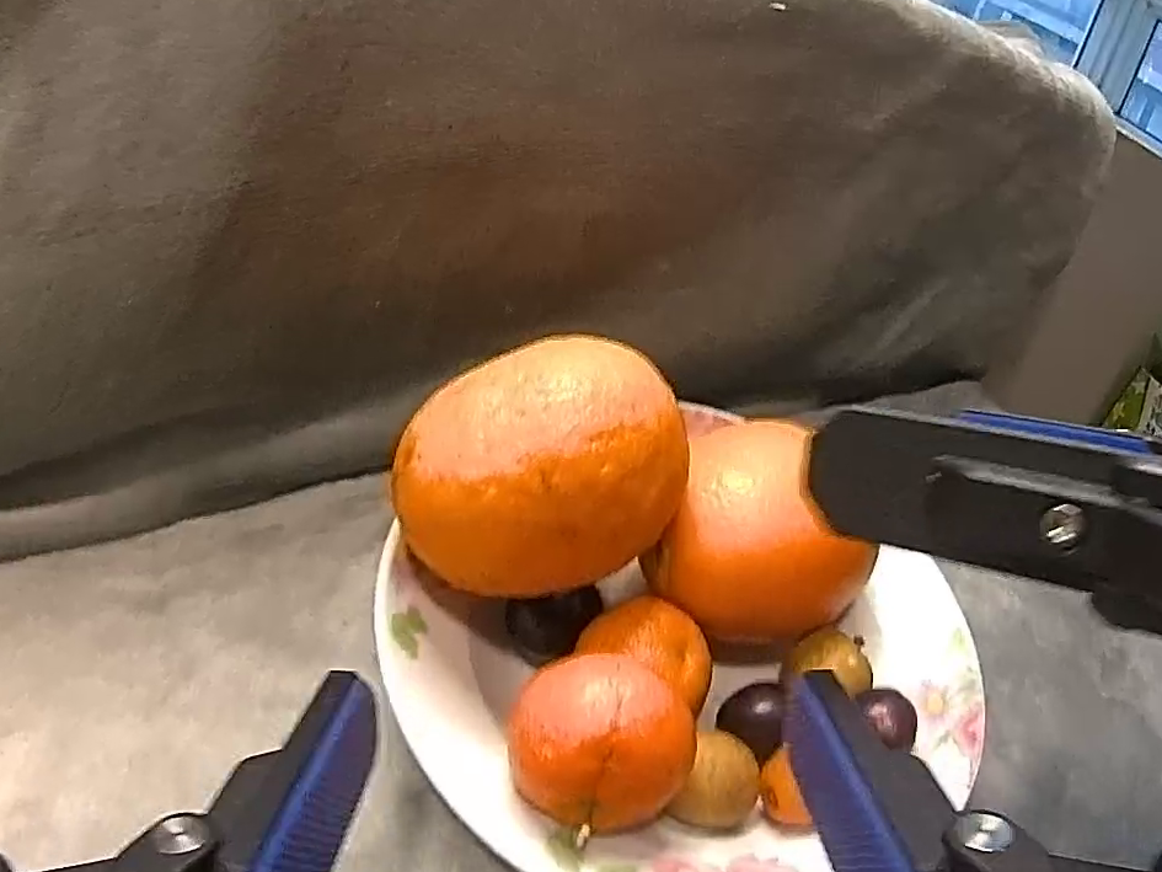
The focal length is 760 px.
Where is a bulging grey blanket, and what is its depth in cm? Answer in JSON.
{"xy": [67, 177], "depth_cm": 13.4}
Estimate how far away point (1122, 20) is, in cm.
120.4
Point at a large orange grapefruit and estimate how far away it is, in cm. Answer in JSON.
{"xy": [537, 471], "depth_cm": 15.6}
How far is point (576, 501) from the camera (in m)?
0.160
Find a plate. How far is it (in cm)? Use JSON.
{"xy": [449, 670], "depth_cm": 18.1}
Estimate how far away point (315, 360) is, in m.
0.214
